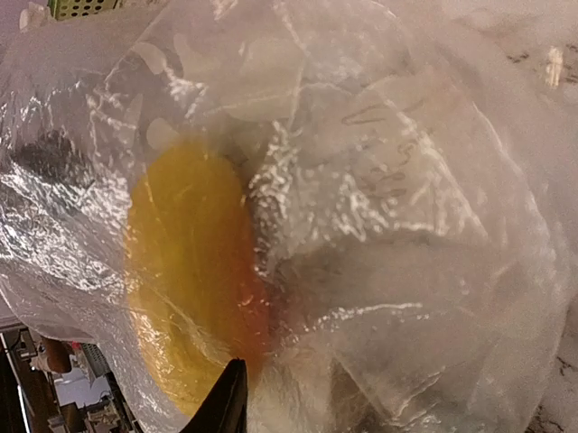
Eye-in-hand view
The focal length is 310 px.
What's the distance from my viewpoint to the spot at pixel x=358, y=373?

0.099 m.

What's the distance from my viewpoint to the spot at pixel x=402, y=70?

0.073 m.

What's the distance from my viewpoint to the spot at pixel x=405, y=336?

0.083 m.

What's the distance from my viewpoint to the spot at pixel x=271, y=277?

0.122 m.

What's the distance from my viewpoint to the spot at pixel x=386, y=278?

0.087 m.

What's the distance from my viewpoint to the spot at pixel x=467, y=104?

0.062 m.

